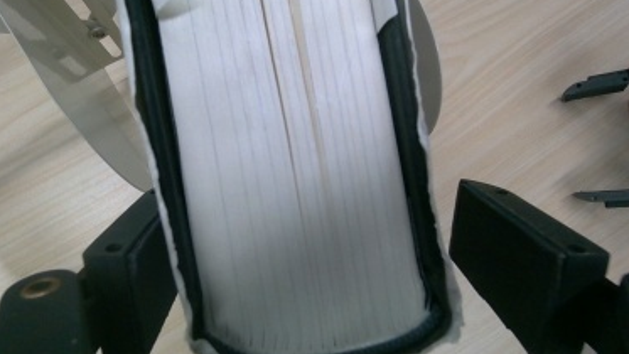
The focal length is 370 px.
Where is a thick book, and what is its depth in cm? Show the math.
Location: (301, 164)
Edge pixels: (154, 185), (427, 144)
Size in the image = sqrt((427 - 154)^2 + (185 - 144)^2) = 276 px
Actual size: about 4.3 cm
Depth = focal length * actual size / size in the image = 370 * 4.3 / 276 = 5.8 cm
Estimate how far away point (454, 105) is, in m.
0.292
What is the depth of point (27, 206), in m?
0.241
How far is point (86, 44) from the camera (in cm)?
20.4
